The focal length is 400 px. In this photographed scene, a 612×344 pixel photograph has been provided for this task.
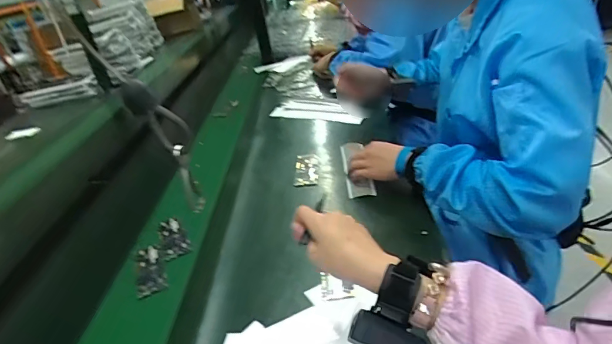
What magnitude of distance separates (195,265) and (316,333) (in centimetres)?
23.7

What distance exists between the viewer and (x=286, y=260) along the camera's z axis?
605 millimetres

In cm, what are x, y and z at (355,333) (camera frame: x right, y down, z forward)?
(4.8, 15.8, 39.2)

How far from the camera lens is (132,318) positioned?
22.32 inches

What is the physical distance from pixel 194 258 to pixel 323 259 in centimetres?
30.2

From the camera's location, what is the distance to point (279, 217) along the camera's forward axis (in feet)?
2.23

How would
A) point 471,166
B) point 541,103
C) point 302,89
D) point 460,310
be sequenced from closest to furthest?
point 460,310, point 541,103, point 471,166, point 302,89

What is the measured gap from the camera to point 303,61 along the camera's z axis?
4.623ft

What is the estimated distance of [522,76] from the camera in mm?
509

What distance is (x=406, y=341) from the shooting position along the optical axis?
1.272ft

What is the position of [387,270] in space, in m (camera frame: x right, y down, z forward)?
(0.080, 0.097, 0.393)

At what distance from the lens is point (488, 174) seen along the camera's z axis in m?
0.56

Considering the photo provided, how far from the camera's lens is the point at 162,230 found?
0.73m

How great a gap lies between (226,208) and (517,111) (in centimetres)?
47.5

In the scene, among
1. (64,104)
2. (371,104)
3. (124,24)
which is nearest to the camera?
(371,104)

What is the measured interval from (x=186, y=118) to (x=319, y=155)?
81.76 inches

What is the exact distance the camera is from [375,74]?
0.87 m

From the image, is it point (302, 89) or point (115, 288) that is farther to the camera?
point (302, 89)

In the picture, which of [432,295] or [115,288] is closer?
[432,295]

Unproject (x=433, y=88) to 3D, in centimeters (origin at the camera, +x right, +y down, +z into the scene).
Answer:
(28.5, -18.5, 89.2)

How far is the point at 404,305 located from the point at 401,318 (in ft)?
0.04

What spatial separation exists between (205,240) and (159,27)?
2.09 meters

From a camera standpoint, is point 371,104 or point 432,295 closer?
point 432,295
